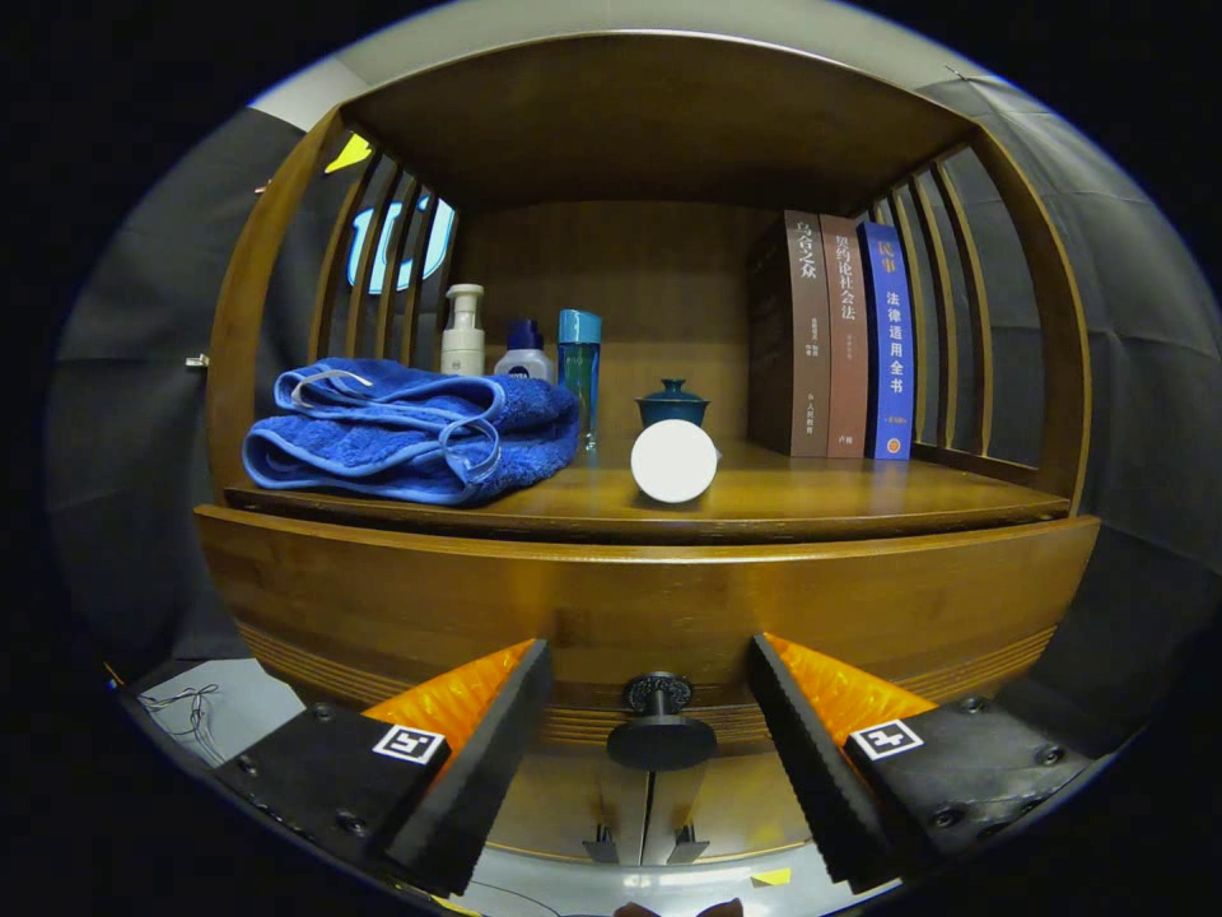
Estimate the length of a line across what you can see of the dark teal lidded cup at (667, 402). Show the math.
Actual size ≈ 6.4 cm
Edges: (638, 404), (708, 401)
Size in pixels = sqrt((708 - 638)^2 + (404 - 401)^2) = 70 px
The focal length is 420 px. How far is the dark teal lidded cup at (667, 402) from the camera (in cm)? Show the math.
Depth = focal length * actual size / size in pixels = 420 * 6.4 / 70 = 38.4 cm
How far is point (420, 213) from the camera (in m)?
0.329
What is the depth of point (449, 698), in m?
0.090
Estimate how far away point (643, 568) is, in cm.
12.9
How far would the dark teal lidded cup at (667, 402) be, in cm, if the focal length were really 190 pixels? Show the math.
Depth = focal length * actual size / size in pixels = 190 * 6.4 / 70 = 17.4 cm
